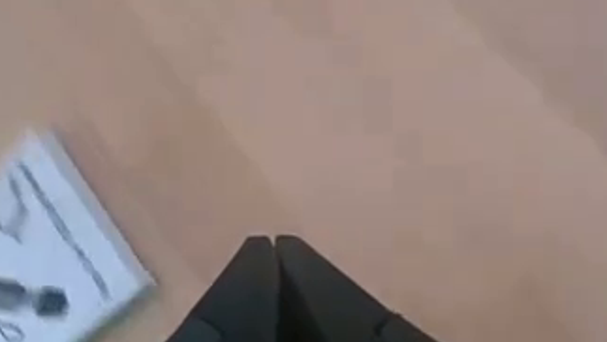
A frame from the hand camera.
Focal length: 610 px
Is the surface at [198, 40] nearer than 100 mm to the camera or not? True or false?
False.
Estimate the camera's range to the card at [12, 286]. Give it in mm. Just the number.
237
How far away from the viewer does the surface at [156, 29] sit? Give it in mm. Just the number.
250
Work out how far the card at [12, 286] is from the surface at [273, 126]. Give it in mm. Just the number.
126
